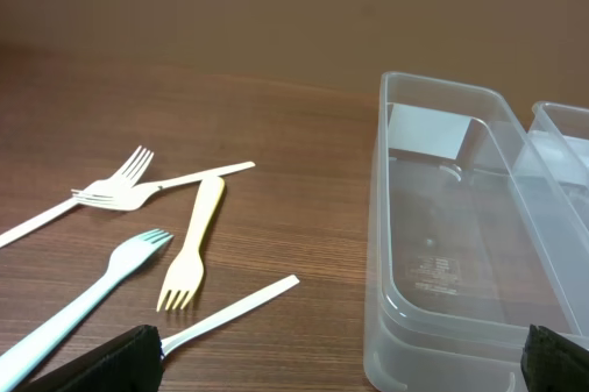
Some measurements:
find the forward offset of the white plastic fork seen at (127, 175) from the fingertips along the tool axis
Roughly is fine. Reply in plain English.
Around 264 mm to go.
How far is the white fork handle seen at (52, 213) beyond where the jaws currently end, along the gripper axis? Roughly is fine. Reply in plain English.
Looks like 207 mm.
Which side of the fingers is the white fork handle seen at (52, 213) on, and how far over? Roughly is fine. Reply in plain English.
It comes to 242 mm left.
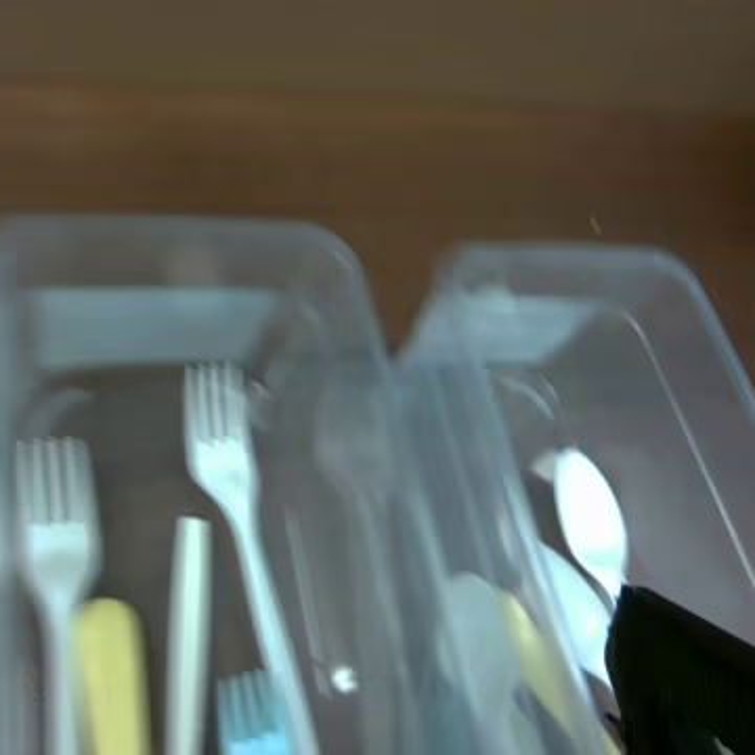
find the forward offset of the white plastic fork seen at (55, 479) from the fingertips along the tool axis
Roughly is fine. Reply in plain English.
Around 157 mm to go.
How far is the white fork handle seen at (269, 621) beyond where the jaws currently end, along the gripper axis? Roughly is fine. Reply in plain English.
Looks like 133 mm.
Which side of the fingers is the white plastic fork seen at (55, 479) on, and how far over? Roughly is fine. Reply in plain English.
It comes to 92 mm left.
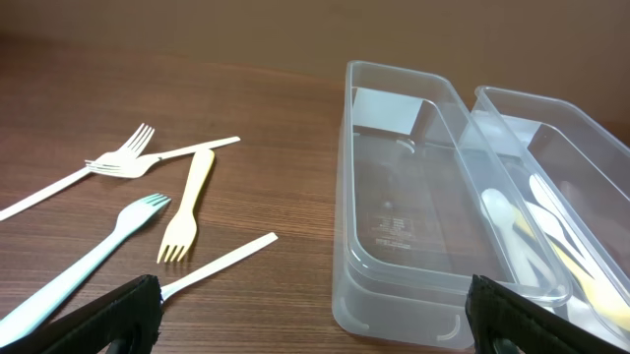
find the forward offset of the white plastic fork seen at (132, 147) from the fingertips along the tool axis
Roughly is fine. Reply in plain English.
Around 264 mm to go.
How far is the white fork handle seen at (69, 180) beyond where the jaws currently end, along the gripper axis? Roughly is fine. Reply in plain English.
Looks like 208 mm.
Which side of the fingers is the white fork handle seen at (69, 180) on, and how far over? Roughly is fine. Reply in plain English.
It comes to 242 mm left.
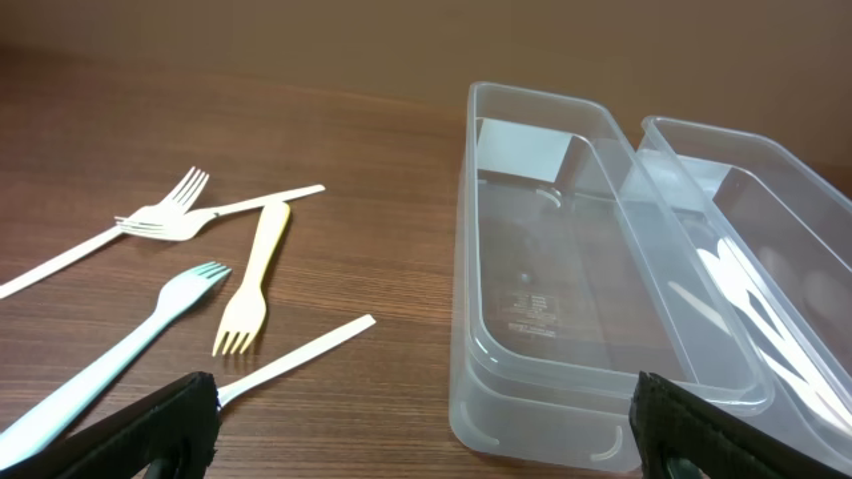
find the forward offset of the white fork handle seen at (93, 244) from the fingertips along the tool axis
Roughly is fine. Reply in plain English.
Around 208 mm to go.
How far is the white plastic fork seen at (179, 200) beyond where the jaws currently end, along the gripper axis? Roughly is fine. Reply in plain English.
Looks like 265 mm.
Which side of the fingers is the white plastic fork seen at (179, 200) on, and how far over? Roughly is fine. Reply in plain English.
It comes to 206 mm left.
